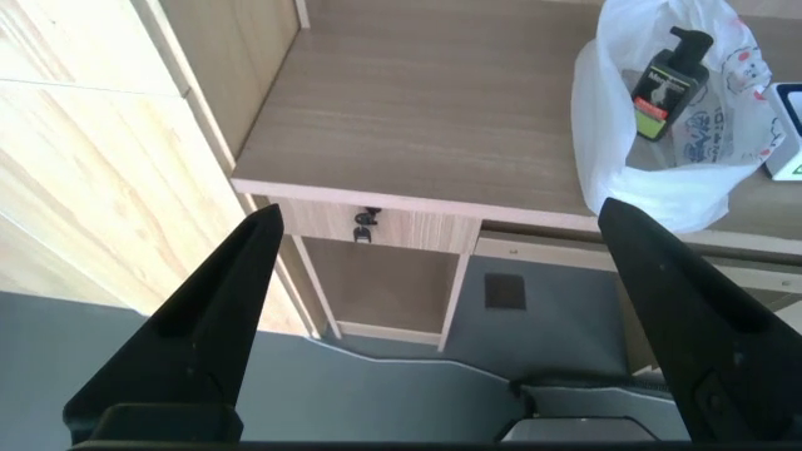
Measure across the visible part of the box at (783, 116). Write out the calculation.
Actual span: about 12.1 cm
Endpoints: (783, 83), (783, 179)
Apparent span = 179 - 83 = 96 px
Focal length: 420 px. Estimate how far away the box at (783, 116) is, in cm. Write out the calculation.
Depth = focal length * actual span / apparent span = 420 * 12.1 / 96 = 52.9 cm
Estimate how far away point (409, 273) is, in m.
1.09
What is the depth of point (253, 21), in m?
0.53
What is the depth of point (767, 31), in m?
0.69
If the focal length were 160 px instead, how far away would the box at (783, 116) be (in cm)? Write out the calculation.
Depth = focal length * actual span / apparent span = 160 * 12.1 / 96 = 20.2 cm
